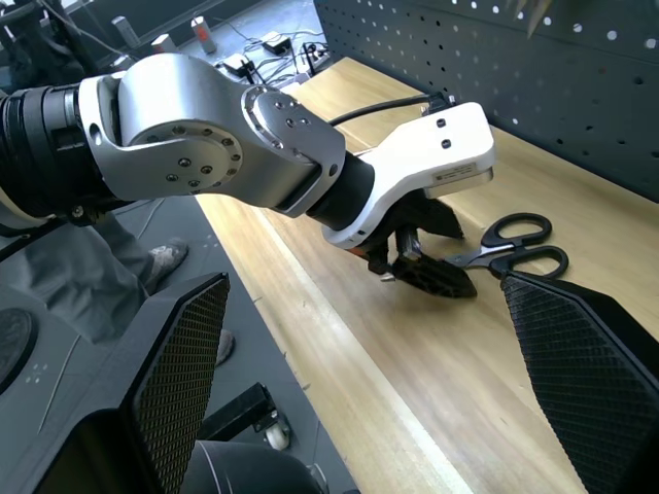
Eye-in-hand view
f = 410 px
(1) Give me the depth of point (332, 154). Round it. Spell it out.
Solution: Twenty-three centimetres.
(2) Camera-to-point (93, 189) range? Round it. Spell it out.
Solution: Twenty-one centimetres.
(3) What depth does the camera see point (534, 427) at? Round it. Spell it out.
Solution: Twenty-four centimetres.
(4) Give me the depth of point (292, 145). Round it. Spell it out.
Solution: Twenty-one centimetres.
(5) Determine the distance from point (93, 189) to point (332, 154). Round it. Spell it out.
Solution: Thirteen centimetres.
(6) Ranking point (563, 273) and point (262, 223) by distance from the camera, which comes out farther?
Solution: Point (262, 223).
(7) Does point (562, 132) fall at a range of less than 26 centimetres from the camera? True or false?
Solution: False.
